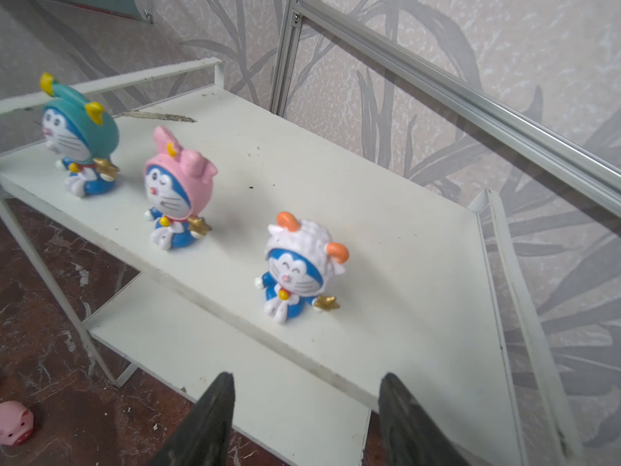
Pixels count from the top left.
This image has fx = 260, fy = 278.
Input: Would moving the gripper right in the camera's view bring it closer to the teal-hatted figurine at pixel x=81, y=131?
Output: No
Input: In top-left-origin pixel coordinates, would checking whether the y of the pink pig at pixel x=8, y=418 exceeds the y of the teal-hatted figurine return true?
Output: Yes
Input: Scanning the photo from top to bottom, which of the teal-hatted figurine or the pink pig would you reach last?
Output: The pink pig
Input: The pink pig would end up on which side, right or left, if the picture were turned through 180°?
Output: Right
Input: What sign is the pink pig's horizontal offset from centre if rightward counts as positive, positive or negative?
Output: Negative
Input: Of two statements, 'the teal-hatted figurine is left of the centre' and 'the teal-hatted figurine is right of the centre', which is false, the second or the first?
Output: The second
